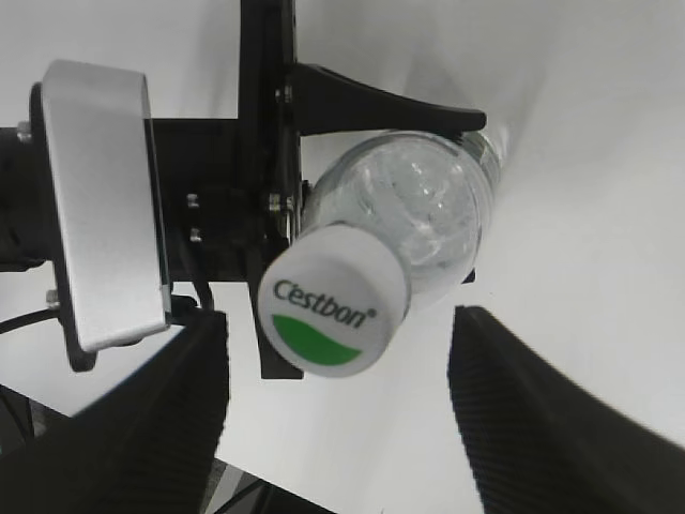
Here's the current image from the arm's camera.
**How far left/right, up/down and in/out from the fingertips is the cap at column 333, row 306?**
left: 0.1 centimeters, up: 1.0 centimeters, forward: 0.3 centimeters

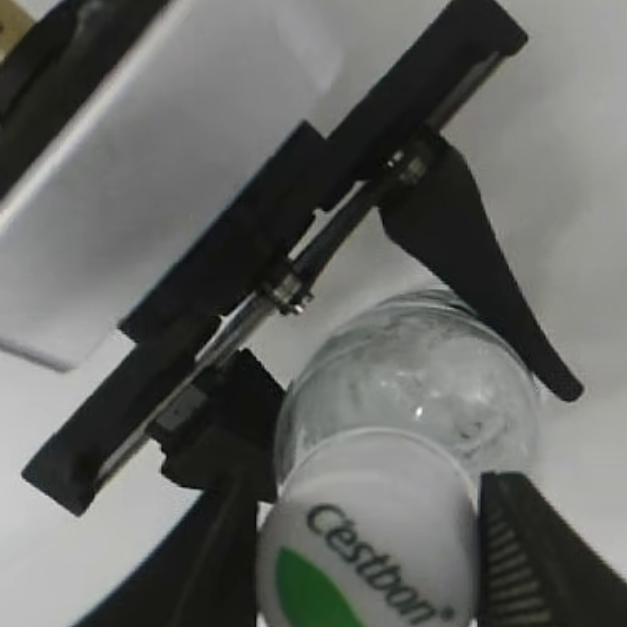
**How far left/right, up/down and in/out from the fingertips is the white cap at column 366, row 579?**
left: 0.1 centimeters, down: 0.2 centimeters, back: 0.7 centimeters

